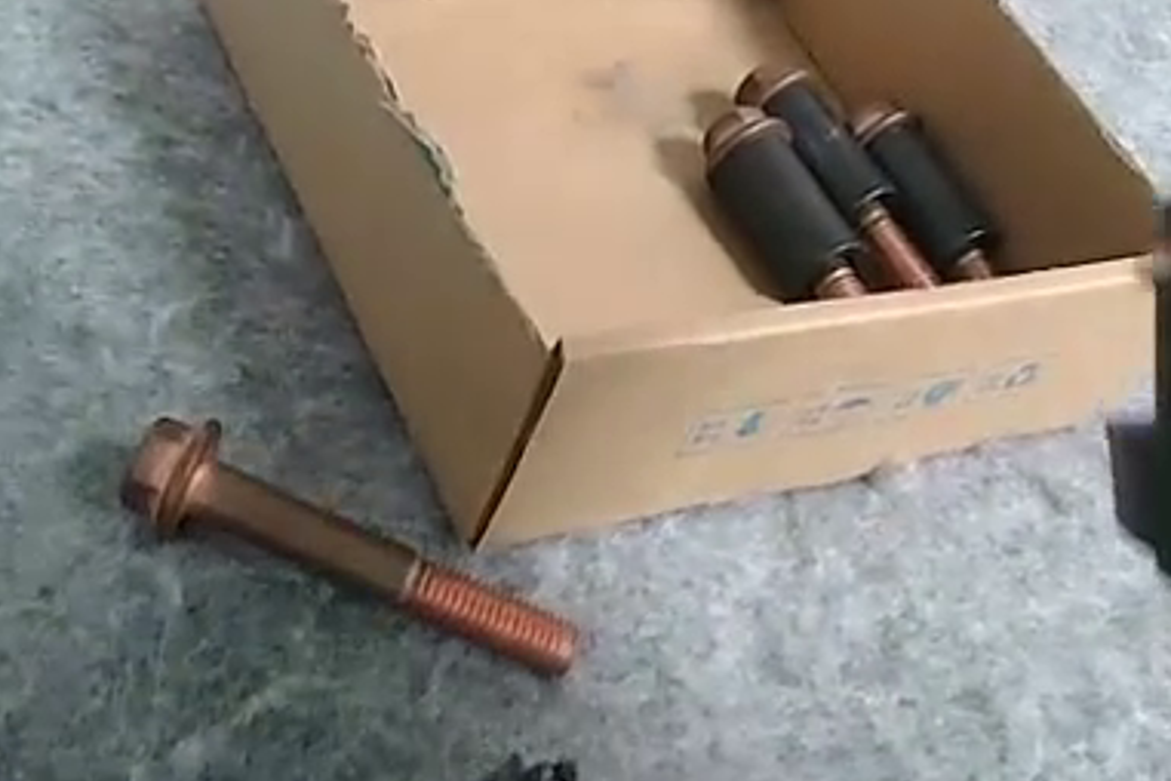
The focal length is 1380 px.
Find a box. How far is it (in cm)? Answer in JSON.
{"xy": [484, 47], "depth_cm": 31.1}
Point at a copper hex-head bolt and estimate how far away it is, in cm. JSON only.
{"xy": [176, 487], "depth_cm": 20.8}
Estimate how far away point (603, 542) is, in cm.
24.5
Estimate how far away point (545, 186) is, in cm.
29.2
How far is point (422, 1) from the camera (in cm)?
31.3
